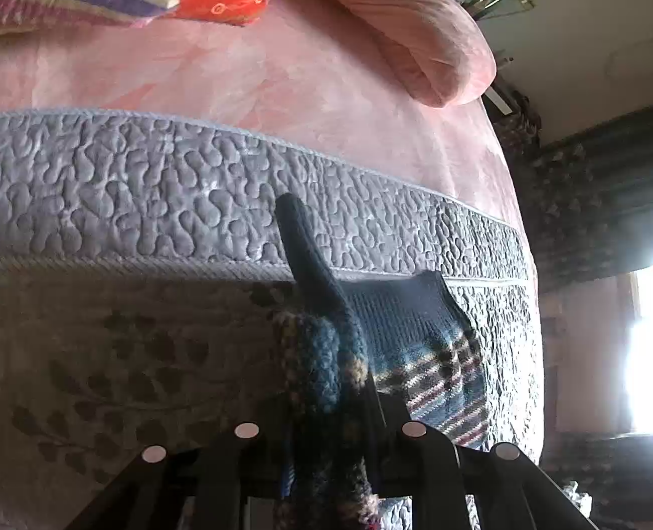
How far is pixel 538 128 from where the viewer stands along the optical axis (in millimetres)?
1668

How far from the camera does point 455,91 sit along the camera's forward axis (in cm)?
49.4

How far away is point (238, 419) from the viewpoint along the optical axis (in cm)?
23.5

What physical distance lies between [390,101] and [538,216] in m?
2.10

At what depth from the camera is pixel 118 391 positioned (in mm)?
185

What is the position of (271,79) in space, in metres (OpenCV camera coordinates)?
(-0.075, -0.252, 0.356)

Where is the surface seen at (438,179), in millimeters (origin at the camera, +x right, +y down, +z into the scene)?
(206, -162, 529)

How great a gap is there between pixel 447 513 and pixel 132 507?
7.1 cm

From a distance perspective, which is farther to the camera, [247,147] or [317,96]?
[317,96]

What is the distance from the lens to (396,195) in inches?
17.37

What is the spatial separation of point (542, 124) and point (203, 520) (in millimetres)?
2680

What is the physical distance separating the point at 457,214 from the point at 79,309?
0.57m

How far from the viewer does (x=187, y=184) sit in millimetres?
263

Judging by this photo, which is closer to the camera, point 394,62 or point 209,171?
point 209,171

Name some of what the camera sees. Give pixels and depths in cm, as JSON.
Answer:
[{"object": "pink blanket", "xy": [278, 71], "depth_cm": 36.7}, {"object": "grey quilted bed cover", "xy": [128, 192], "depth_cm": 22.7}, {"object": "rolled pink pillow", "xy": [420, 41], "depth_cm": 45.3}]

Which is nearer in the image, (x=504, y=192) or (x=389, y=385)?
(x=389, y=385)

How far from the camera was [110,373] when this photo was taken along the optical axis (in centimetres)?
18.5

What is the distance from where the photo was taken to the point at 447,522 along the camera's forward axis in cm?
4.2
